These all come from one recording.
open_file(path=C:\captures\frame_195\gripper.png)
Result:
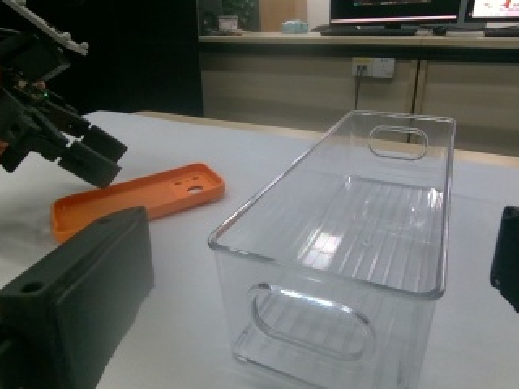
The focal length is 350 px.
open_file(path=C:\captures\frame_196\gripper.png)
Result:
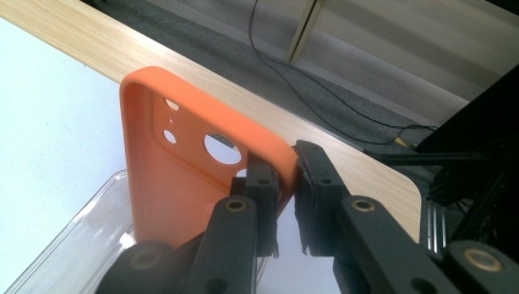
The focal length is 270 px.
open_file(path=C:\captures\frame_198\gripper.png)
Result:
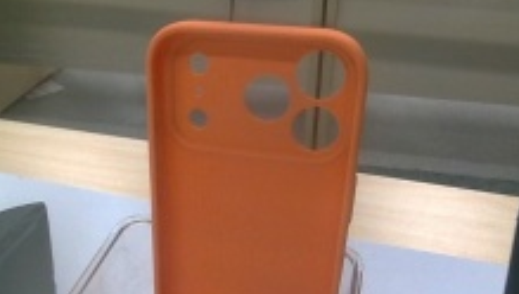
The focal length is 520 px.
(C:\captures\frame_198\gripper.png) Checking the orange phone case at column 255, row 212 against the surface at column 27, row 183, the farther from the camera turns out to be the surface at column 27, row 183.
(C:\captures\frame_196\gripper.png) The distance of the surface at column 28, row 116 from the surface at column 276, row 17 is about 1.31 m.
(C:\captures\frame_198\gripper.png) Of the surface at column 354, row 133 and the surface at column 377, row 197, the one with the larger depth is the surface at column 377, row 197.
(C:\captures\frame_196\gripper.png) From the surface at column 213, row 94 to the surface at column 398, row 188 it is 0.25 m.
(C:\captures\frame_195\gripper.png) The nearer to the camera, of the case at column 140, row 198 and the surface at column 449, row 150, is the surface at column 449, row 150.
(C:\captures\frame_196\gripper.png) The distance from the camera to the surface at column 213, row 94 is 0.33 m.
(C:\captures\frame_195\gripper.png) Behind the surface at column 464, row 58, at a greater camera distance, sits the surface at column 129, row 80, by 0.59 m.
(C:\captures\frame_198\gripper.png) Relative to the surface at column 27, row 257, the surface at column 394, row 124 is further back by 1.48 m.
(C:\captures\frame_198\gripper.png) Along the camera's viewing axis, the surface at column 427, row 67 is 1.41 m out.
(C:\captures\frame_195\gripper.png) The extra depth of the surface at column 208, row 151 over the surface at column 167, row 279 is 0.23 m.
